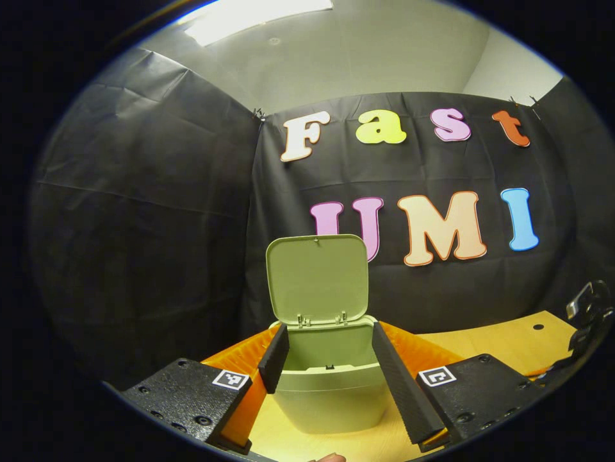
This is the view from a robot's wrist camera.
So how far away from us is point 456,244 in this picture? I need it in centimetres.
approximately 60.8 centimetres
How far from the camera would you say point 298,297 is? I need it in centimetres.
approximately 37.5 centimetres
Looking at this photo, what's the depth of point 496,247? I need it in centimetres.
approximately 52.3 centimetres
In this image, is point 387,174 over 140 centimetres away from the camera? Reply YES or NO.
NO
